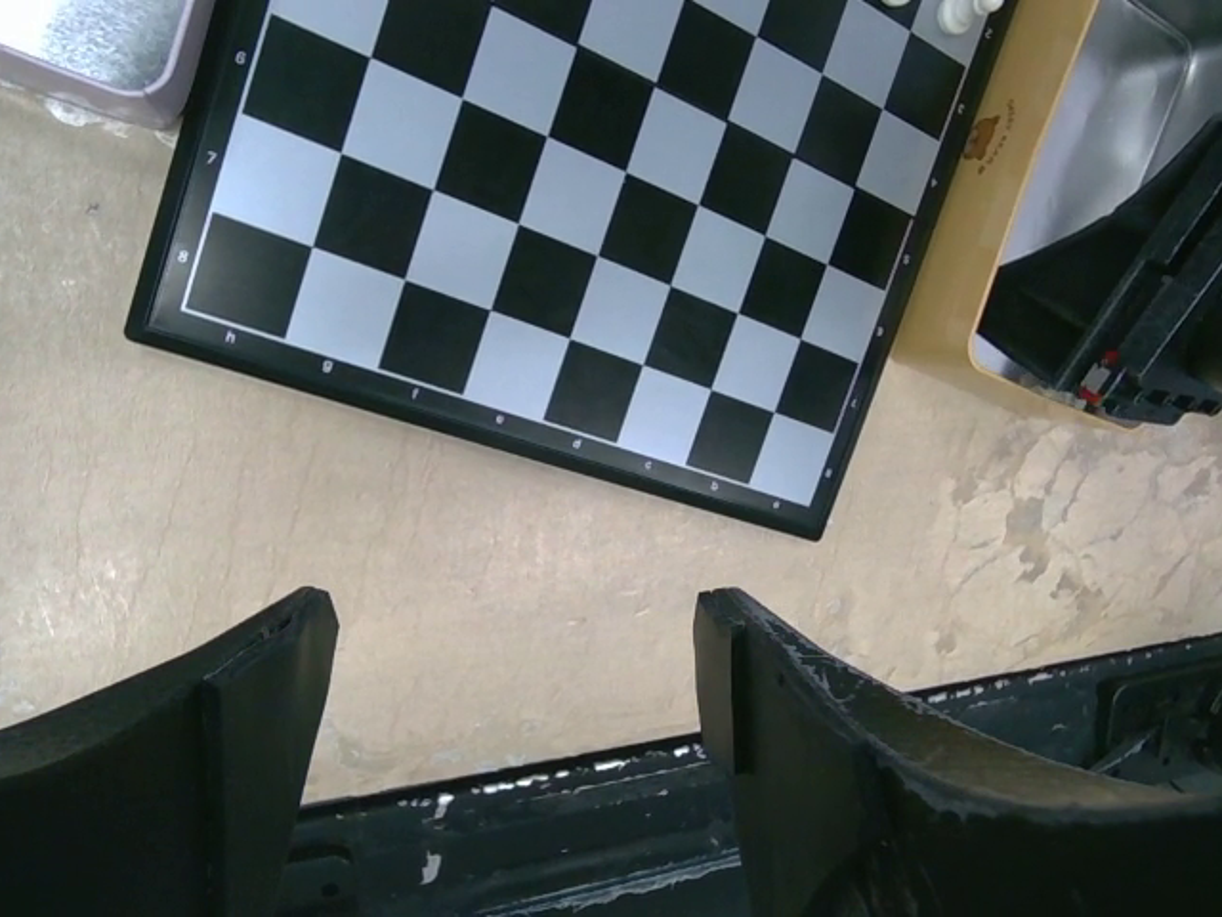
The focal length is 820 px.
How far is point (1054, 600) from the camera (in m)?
0.438
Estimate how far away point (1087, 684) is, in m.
0.456
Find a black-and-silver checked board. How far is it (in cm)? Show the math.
Pixel: (547, 218)
Opposite edges: (203, 73), (909, 280)
Size in pixels = sqrt((909 - 203)^2 + (280 - 73)^2) = 736 px
Physical size ≈ 27.6 cm
Distance from the camera = focal length * physical size / size in pixels = 820 * 27.6 / 736 = 30.8 cm
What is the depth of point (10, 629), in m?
0.276
